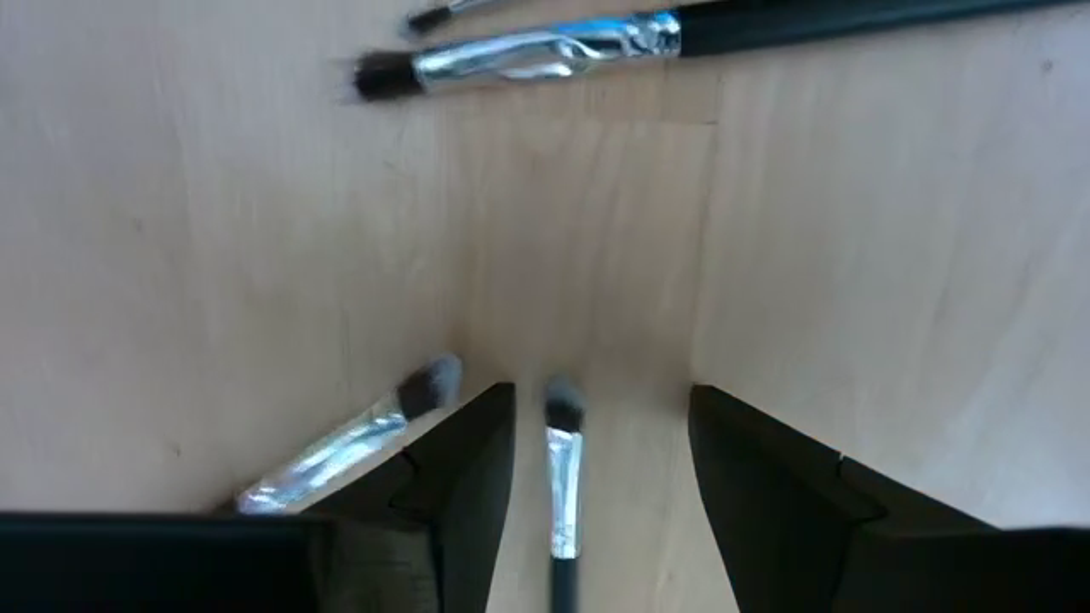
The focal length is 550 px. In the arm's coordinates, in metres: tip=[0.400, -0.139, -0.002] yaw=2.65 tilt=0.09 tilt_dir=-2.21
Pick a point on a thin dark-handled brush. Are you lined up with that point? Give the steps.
Thin dark-handled brush: pixel (566, 407)
Where the gripper would land: (600, 405)
Gap right in the image ~ -0.007 m
Gap up in the image ~ 0.000 m
Image right, in the arm's axes = (cos(yaw), sin(yaw)) = (cos(2.65), sin(2.65)) = (-0.882, 0.472)
Image up, in the arm's axes = (-sin(yaw), cos(yaw)) = (-0.472, -0.882)
Move = gap right * image right + gap up * image up = -0.007 * (-0.882, 0.472) + 0.000 * (-0.472, -0.882) = (0.006, -0.003) m
Goal = tip + move = (0.400, -0.139) + (0.006, -0.003) = (0.406, -0.142) m
Distance to move = sqrt(0.006**2 + (-0.003)**2) = 0.007 m
Lined up (within 0.02 m)? 0.007 < 0.02, so yes
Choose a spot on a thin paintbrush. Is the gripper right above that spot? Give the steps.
Thin paintbrush: pixel (550, 51)
Where the gripper would land: (600, 405)
Gap right in the image ~ -0.010 m
Gap up in the image ~ 0.064 m
Image right, in the arm's axes = (cos(yaw), sin(yaw)) = (cos(2.65), sin(2.65)) = (-0.882, 0.472)
Image up, in the arm's axes = (-sin(yaw), cos(yaw)) = (-0.472, -0.882)
Move = gap right * image right + gap up * image up = -0.010 * (-0.882, 0.472) + 0.064 * (-0.472, -0.882) = (-0.021, -0.061) m
Goal = tip + move = (0.400, -0.139) + (-0.021, -0.061) = (0.379, -0.200) m
Distance to move = sqrt((-0.021)**2 + (-0.061)**2) = 0.065 m
Lined up (within 0.02 m)? 0.065 >= 0.02, so no
